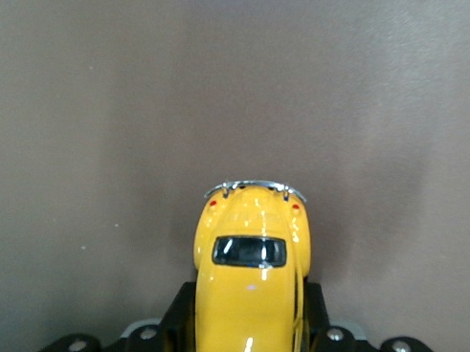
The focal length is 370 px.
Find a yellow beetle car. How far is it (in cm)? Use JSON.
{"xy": [251, 253], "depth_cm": 13.3}
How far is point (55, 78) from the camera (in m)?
0.172
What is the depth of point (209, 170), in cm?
16.6
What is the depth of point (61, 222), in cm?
17.4
